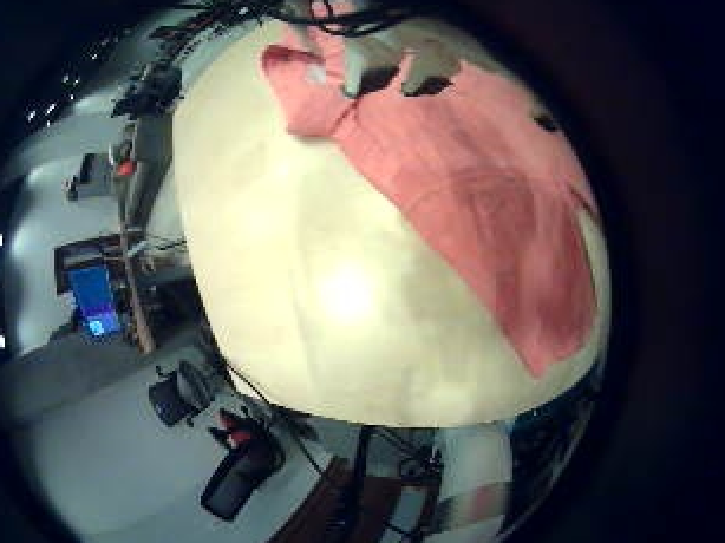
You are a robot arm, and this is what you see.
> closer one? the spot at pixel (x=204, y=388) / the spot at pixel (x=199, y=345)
I'd say the spot at pixel (x=204, y=388).
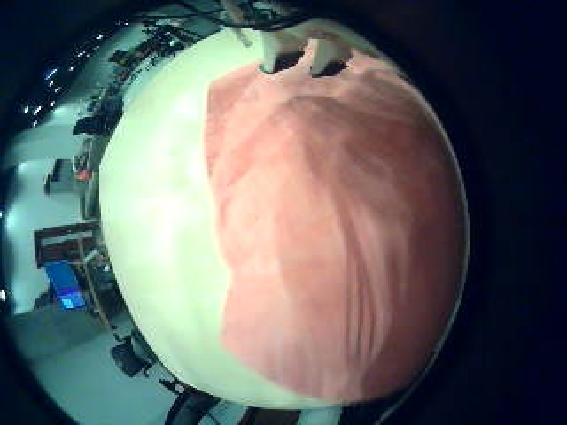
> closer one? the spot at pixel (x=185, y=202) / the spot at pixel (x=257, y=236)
I'd say the spot at pixel (x=257, y=236).
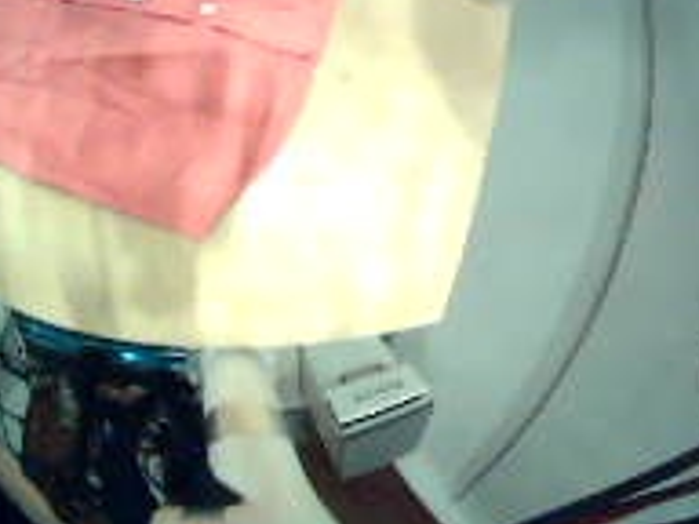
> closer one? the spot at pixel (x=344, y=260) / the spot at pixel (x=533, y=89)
I'd say the spot at pixel (x=344, y=260).
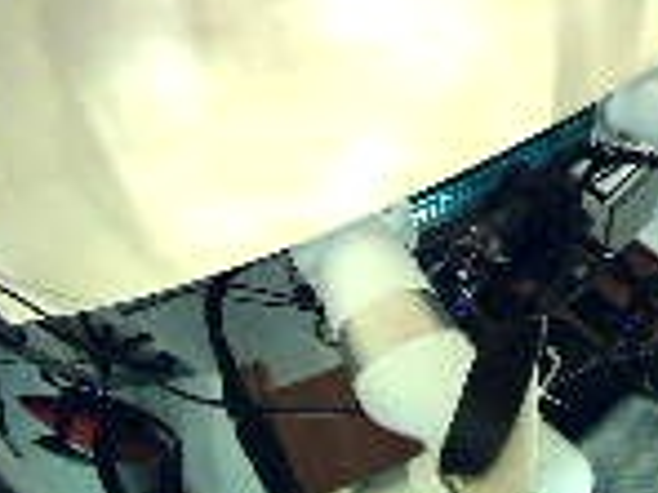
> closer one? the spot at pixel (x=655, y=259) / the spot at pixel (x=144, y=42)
I'd say the spot at pixel (x=144, y=42).
